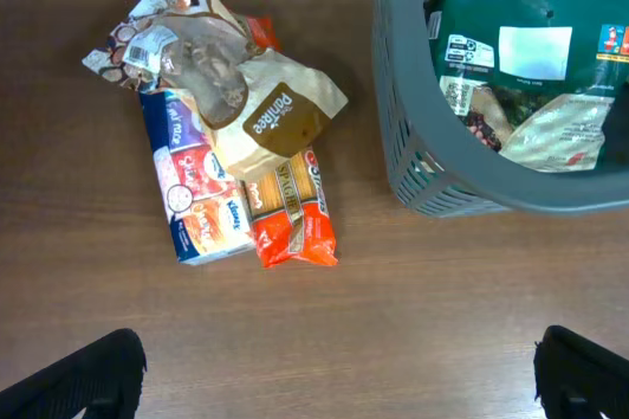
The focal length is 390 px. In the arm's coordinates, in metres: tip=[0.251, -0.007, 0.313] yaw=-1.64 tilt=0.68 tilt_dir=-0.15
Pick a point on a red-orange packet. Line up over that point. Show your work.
Red-orange packet: pixel (292, 226)
Going straight down, the gripper lands at: (330, 310)
Offset right in the picture ≈ -0.041 m
Offset up in the picture ≈ 0.082 m
Picture right, in the arm's axes = (cos(yaw), sin(yaw)) = (cos(-1.64), sin(-1.64)) = (-0.069, -0.998)
Picture up, in the arm's axes = (-sin(yaw), cos(yaw)) = (0.998, -0.069)
Move = offset right · picture right + offset up · picture up = -0.041 · (-0.069, -0.998) + 0.082 · (0.998, -0.069) = (0.085, 0.035) m
New position = tip + move = (0.251, -0.007) + (0.085, 0.035) = (0.336, 0.028) m
Length of the move = √(0.085² + 0.035²) = 0.092 m
Lined up already (within 0.02 m)? 0.092 ≥ 0.02, so no
